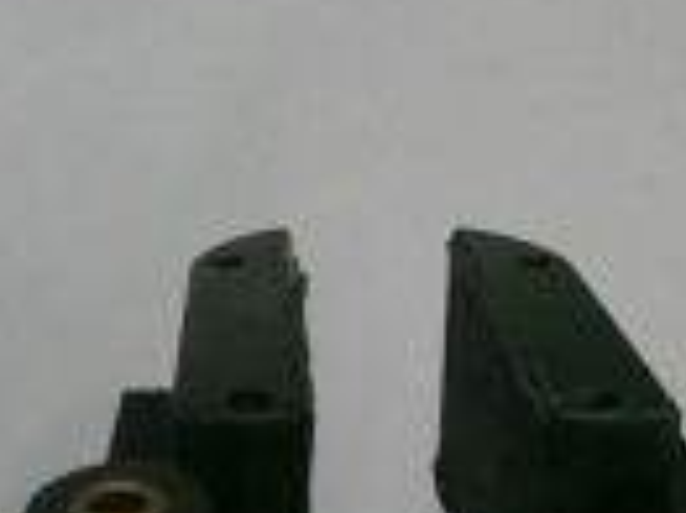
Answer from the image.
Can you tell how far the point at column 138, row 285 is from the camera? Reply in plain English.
6.6 inches from the camera.
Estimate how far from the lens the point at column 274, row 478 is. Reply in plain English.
The camera is 3.2 inches from the point at column 274, row 478.
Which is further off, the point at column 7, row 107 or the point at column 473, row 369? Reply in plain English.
The point at column 7, row 107, by depth.
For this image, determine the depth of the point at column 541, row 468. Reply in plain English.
About 3.2 inches.
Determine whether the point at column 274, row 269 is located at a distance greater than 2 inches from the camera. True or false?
True.
